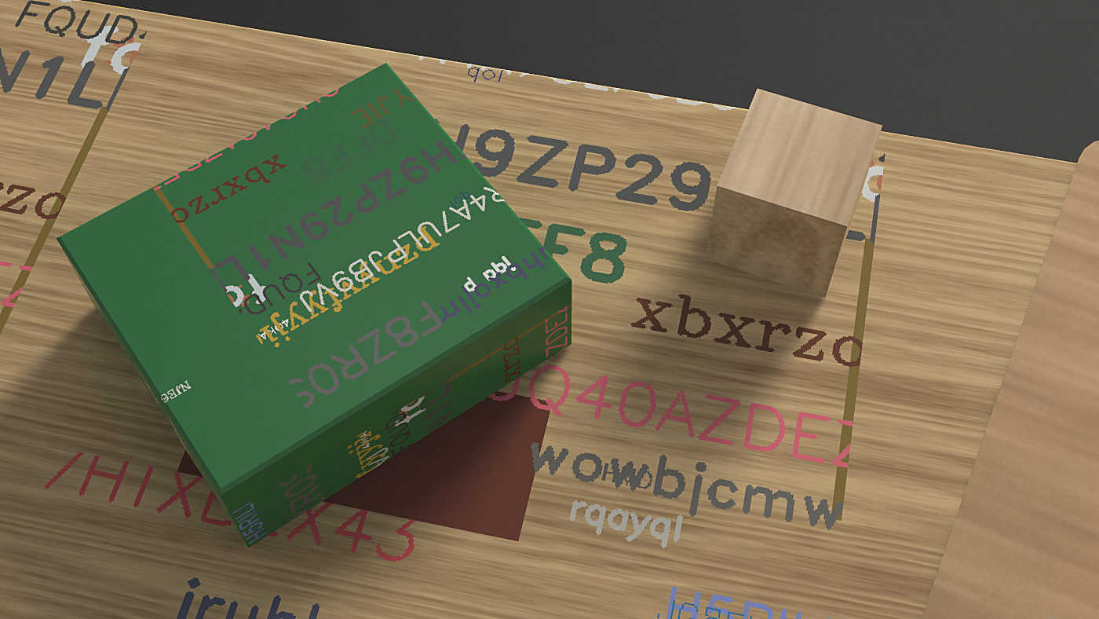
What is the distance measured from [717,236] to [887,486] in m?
0.066

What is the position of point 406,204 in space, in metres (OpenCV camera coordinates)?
(-0.030, -0.022, 0.293)

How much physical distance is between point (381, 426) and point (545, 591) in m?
0.047

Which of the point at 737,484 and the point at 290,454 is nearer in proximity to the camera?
the point at 290,454

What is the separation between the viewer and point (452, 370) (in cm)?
28.1

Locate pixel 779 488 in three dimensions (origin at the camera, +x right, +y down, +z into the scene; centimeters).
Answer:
(4.8, 3.7, 29.0)

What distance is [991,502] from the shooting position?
28.7cm

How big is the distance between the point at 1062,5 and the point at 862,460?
1.366 meters

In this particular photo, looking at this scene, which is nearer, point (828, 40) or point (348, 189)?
point (348, 189)

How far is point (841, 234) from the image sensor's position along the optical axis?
0.292 meters

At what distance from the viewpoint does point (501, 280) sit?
0.283 meters

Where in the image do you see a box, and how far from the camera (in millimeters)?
[321, 297], 281 millimeters

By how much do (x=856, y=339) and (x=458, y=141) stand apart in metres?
0.106

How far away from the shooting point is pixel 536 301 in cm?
28.1

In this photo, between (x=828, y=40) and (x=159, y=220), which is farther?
(x=828, y=40)

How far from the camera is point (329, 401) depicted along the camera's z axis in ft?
0.883

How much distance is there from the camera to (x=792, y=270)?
31.0cm

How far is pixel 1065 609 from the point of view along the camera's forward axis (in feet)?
0.904
